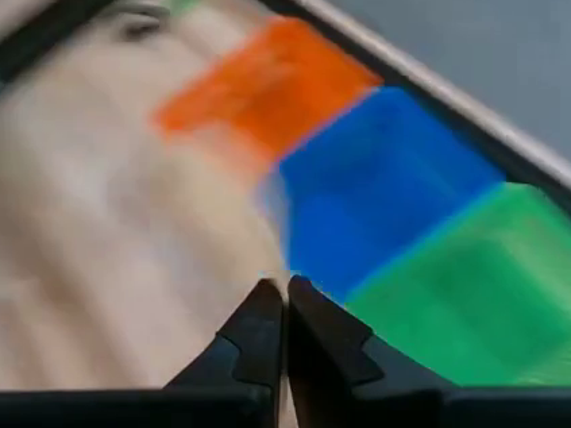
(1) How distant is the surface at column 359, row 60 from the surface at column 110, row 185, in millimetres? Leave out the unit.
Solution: 264
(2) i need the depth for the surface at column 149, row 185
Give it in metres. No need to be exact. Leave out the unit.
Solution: 0.41
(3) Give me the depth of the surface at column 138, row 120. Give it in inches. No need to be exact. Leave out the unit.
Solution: 17
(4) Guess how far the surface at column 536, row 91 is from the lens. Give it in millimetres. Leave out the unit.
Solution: 452
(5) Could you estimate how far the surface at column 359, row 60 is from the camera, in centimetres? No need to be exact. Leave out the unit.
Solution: 41
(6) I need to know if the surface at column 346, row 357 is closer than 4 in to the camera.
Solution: yes
